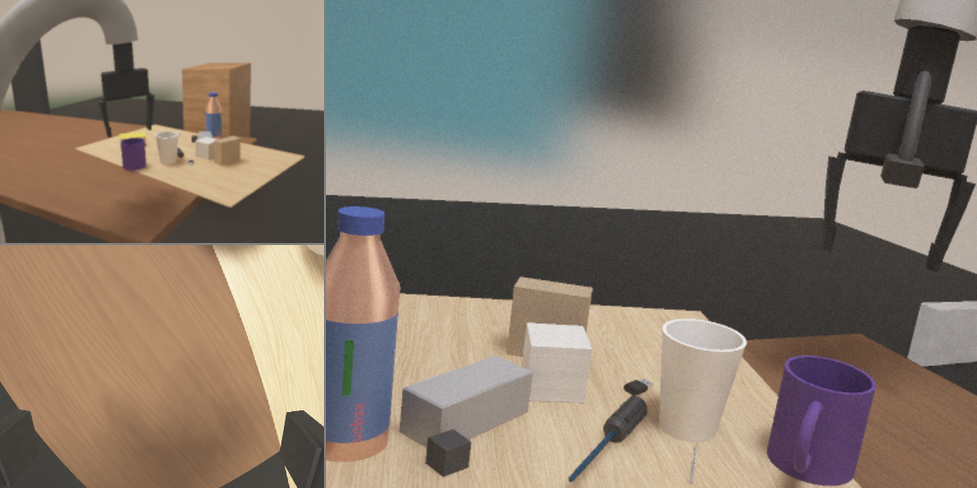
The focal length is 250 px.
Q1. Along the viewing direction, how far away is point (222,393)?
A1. Approx. 24.5 centimetres

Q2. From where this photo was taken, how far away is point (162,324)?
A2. Approx. 23.3 centimetres

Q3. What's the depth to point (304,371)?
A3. Approx. 23.2 centimetres

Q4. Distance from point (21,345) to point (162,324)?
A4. Approx. 15.8 centimetres

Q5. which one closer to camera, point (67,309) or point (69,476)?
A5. Point (67,309)

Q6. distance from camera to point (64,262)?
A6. Approx. 22.4 centimetres

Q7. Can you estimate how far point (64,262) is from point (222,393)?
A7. Approx. 20.8 centimetres

